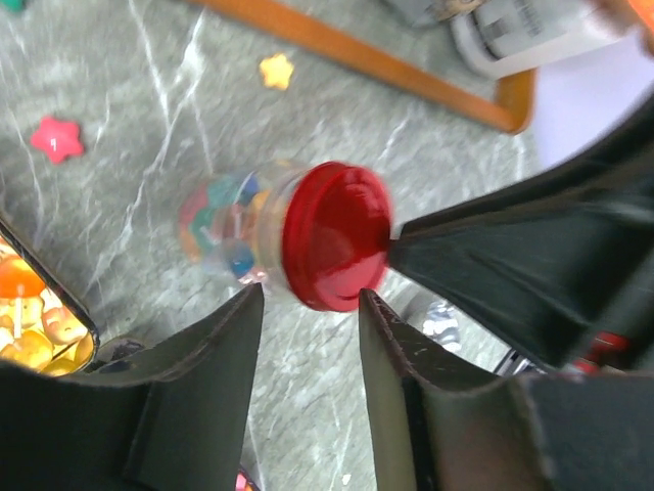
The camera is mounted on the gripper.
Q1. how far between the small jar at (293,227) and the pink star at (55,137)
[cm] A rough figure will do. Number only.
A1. 15

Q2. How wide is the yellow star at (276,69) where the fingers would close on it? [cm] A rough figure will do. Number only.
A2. 2

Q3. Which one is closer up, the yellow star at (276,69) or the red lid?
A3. red lid

